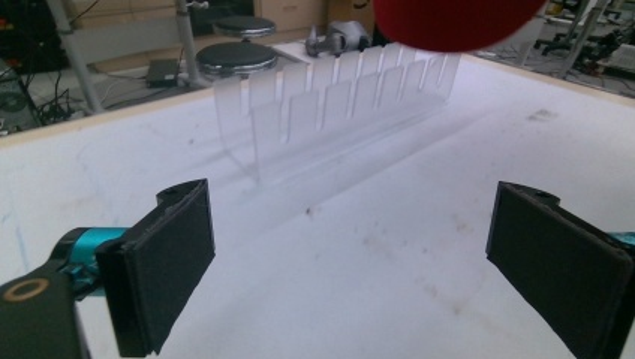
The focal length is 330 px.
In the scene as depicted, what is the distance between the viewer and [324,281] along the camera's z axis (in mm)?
204

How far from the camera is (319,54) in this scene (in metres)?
2.535

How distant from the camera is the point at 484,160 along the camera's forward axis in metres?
0.322

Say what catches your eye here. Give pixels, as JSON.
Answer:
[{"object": "red cloth", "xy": [456, 23]}, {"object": "clear slotted rack", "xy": [330, 105]}]

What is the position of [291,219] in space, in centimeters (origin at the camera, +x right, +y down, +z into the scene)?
(-2.0, 3.0, 24.8)

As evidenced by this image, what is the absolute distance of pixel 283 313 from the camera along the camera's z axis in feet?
0.612

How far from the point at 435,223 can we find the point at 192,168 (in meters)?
0.213

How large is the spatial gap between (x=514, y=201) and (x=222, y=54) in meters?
1.359

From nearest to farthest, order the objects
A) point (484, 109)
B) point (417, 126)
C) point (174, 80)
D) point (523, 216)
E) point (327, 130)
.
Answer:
point (523, 216) → point (327, 130) → point (417, 126) → point (484, 109) → point (174, 80)

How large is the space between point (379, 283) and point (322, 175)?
11.7 cm

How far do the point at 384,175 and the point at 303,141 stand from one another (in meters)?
0.080

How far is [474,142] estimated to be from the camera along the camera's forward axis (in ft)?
1.149

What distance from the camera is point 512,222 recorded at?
0.088 metres

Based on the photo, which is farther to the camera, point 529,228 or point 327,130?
point 327,130

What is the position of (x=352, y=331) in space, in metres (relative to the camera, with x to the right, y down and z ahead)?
(0.019, 0.084, 0.179)

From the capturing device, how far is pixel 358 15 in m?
2.781

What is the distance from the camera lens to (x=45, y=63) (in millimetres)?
2025
